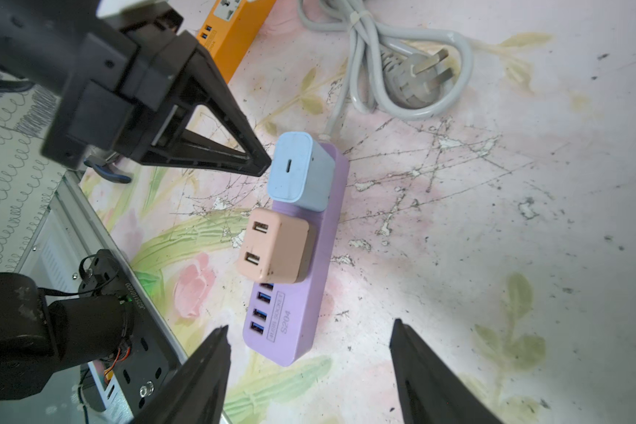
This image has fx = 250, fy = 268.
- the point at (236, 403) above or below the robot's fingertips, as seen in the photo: below
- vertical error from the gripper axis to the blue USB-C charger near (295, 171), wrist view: 1.4 in up
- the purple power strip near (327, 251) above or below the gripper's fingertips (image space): above
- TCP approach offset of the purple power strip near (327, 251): 3.9 in
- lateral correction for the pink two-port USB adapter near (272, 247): 0.9 in left
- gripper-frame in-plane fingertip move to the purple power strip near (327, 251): 0.6 in right; 1.4 in down
